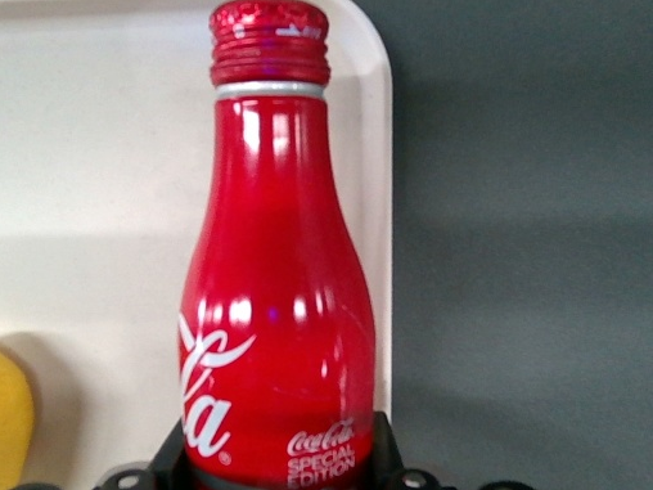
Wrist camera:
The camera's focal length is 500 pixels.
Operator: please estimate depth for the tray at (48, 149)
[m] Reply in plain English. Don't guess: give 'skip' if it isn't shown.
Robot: The range from the camera to the tray at (48, 149) is 0.178m.
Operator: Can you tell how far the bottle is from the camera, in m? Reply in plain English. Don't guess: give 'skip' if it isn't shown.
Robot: The bottle appears at a camera distance of 0.101m.
